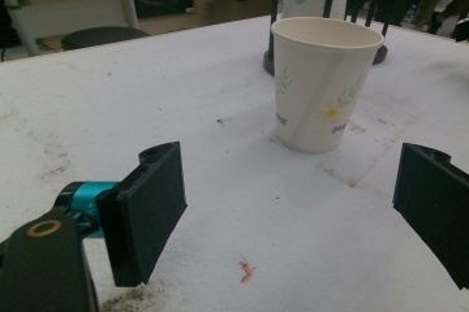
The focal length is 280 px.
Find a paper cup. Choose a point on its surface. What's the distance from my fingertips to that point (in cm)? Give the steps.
Where the fingertips would meet: at (288, 174), depth ≈ 11.4 cm
Paper cup: at (326, 48), depth ≈ 16.0 cm
Ahead = object depth − fingertip depth = 16.0 − 11.4 = 4.6 cm
Right of the fingertips ≈ 2.5 cm
Down from the fingertips ≈ -6.9 cm
Distance = √(ahead² + right² + down²) = √(4.6² + 2.5² + (-6.9)²) = 8.7 cm
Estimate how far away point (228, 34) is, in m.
0.45
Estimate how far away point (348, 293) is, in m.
0.13
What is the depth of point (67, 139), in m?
0.21
